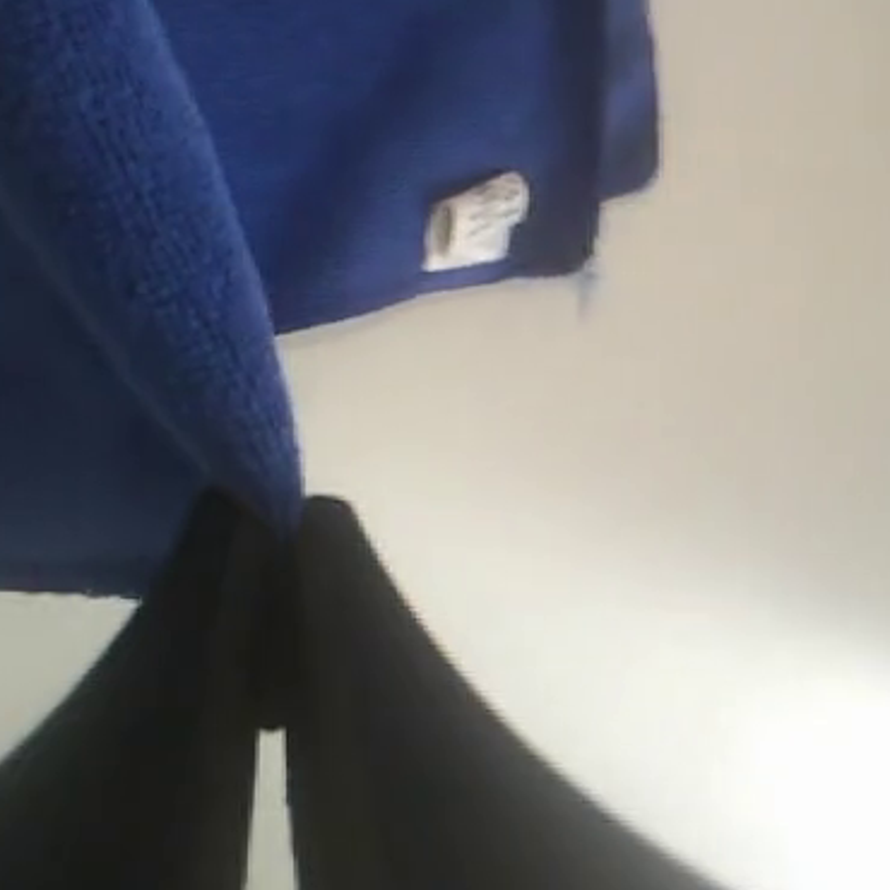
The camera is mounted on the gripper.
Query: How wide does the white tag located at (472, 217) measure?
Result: 18 millimetres.
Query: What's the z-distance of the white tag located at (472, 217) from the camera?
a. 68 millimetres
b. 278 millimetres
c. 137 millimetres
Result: b
